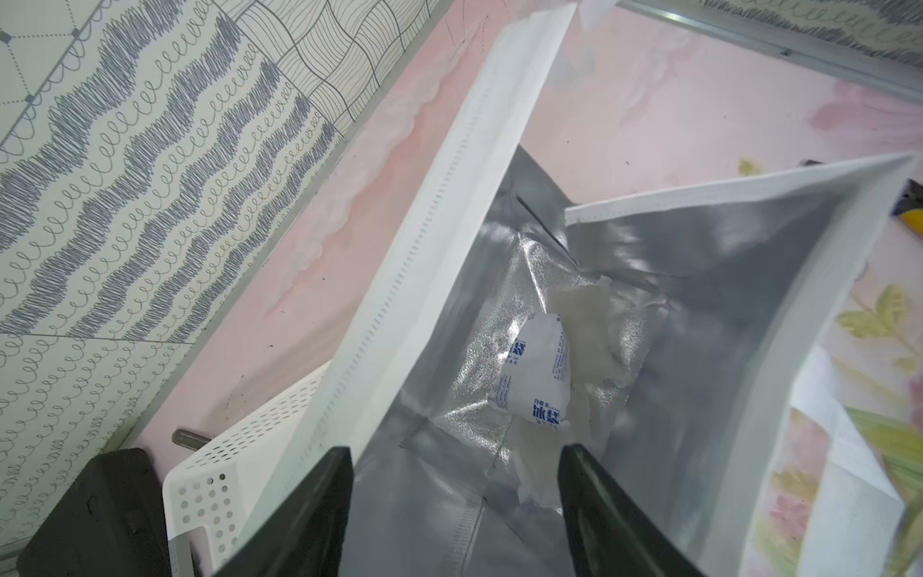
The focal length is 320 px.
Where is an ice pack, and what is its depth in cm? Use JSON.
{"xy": [542, 372], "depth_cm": 29.6}
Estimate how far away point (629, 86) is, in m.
0.392
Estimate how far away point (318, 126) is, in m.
0.497
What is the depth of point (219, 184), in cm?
43.9
